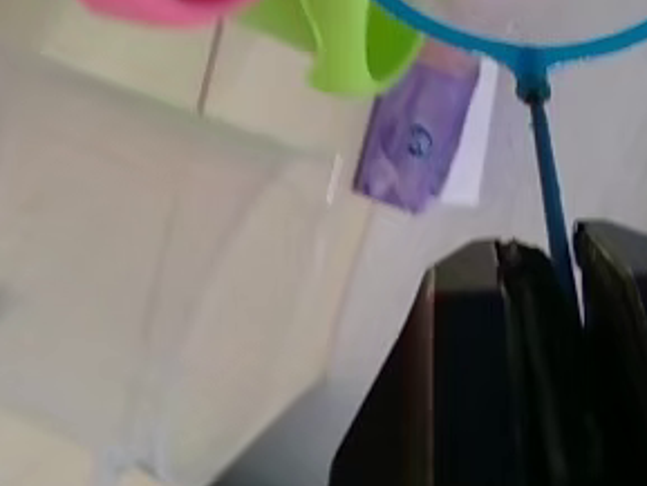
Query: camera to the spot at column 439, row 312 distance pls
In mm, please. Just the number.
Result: 71
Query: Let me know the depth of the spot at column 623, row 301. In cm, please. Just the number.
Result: 6.8
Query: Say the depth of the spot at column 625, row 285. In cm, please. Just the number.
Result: 6.8
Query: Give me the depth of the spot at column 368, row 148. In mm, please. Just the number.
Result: 627
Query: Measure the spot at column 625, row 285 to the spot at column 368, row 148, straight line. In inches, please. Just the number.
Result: 22.2
